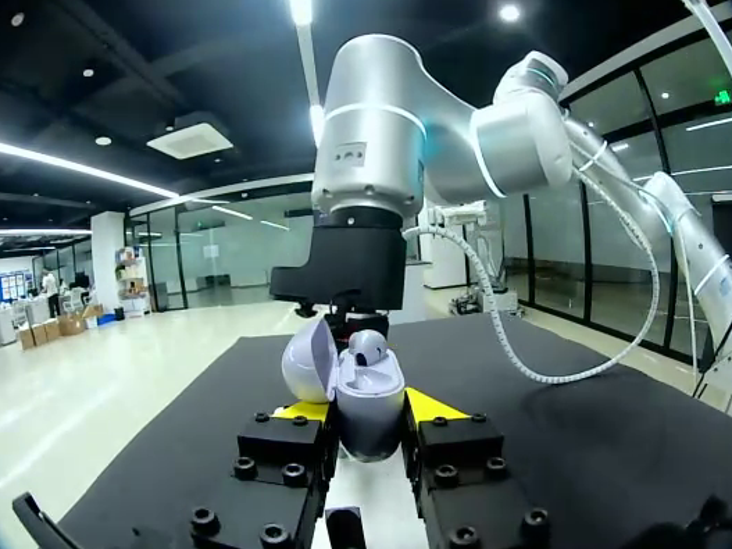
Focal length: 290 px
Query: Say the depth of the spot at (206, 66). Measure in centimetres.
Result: 192.9 cm
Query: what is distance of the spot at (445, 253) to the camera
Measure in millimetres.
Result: 4729 mm
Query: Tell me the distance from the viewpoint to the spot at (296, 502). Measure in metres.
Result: 0.053 m
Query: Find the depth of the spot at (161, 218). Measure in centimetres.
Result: 475.7 cm
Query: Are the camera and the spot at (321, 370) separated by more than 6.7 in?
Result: no
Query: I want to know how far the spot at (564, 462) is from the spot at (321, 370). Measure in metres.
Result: 0.232 m
